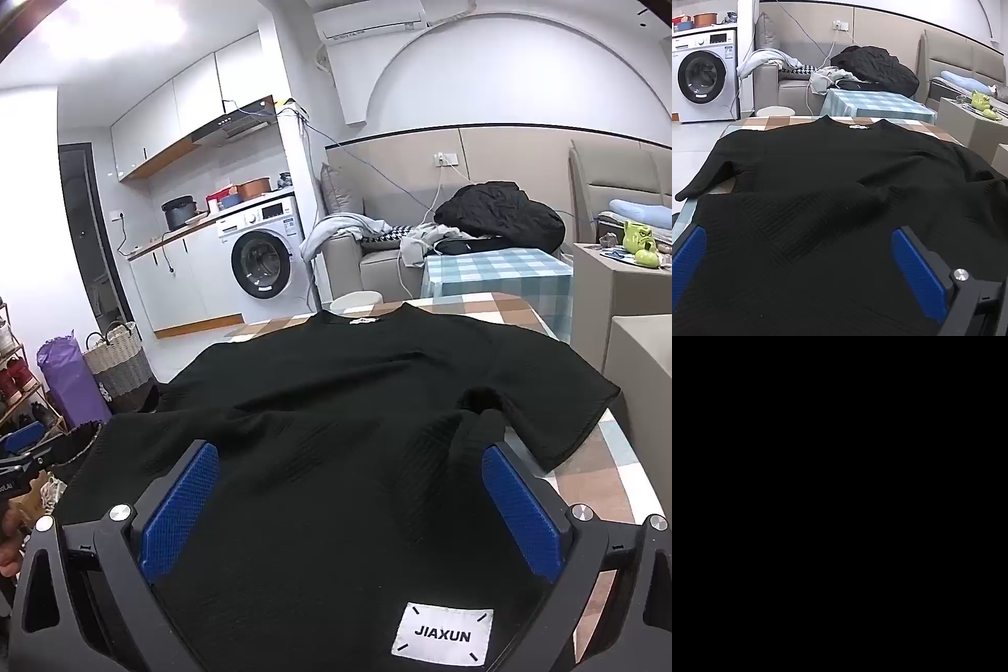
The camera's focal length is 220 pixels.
Measure the checked cloth at (768, 121) to the spot at (884, 110), straight line. As the crow flies, the checked cloth at (768, 121) to the spot at (884, 110) is 93 centimetres.
In three-dimensional space, how far apart are the black knit T-shirt at (823, 166) and the spot at (789, 174)? Going straight from the black knit T-shirt at (823, 166) to the spot at (789, 174) covers 8 centimetres.
Which is more close to camera, the checked cloth at (768, 121) or the black knit T-shirt at (823, 166)? Between the checked cloth at (768, 121) and the black knit T-shirt at (823, 166), the one that comes first in depth is the black knit T-shirt.
